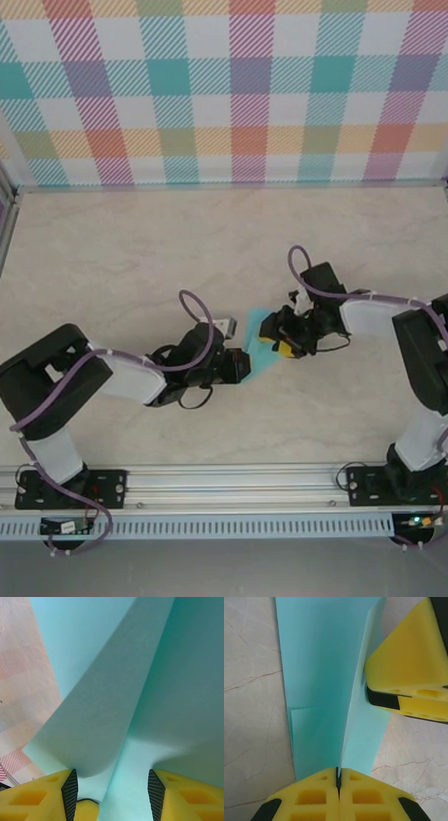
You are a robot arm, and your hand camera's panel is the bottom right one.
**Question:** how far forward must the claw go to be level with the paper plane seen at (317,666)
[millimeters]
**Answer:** 41 mm

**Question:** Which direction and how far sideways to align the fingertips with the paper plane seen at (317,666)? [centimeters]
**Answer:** left 1.3 cm

